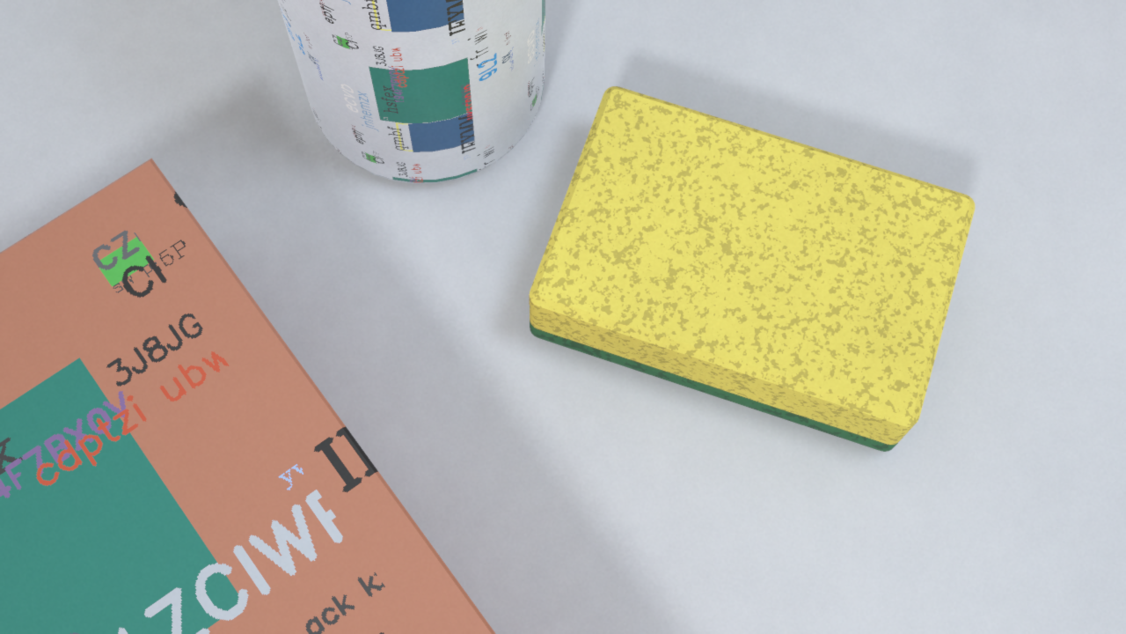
Q: Can you estimate how wide the sponge at pixel column 752, row 269 actually is?
(A) 0.045 m (B) 0.069 m
A: B
Q: Looking at this picture, how long is the sponge at pixel column 752, row 269?
(A) 0.060 m (B) 0.099 m
A: B
